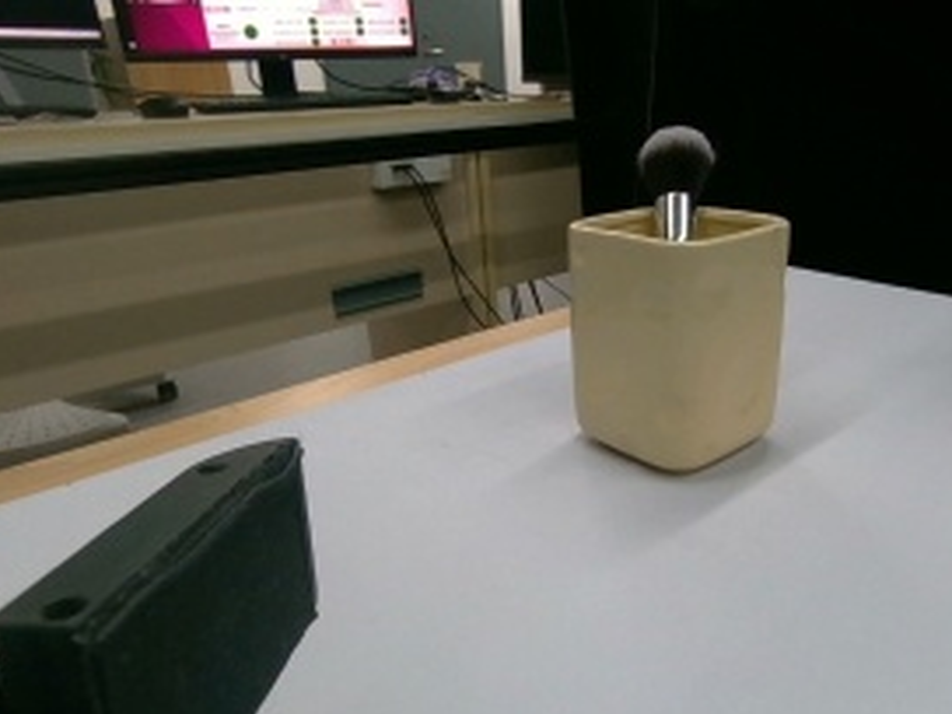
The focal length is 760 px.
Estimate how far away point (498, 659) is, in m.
0.25
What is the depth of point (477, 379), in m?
0.48
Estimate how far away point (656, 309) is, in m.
0.32
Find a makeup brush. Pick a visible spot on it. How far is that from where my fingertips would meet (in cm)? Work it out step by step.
Where the fingertips would meet: at (650, 471), depth ≈ 11.4 cm
Makeup brush: at (673, 162), depth ≈ 37.3 cm
Ahead = object depth - fingertip depth = 37.3 - 11.4 = 25.9 cm
Right of the fingertips ≈ 3.4 cm
Down from the fingertips ≈ -13.4 cm
Distance = √(ahead² + right² + down²) = √(25.9² + 3.4² + (-13.4)²) = 29.4 cm
